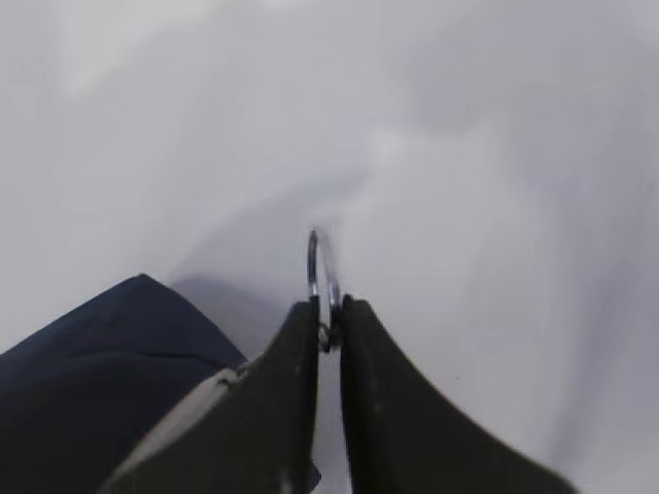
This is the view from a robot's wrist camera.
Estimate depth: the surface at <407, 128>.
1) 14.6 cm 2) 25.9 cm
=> 2
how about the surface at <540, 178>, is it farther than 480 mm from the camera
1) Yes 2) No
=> 2
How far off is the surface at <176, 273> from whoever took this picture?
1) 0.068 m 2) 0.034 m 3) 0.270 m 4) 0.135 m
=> 3
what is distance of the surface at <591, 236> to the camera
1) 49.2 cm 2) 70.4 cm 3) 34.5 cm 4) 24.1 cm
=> 4
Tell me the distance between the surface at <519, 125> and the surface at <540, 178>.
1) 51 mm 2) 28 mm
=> 2
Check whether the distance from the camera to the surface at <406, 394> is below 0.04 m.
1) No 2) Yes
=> 1
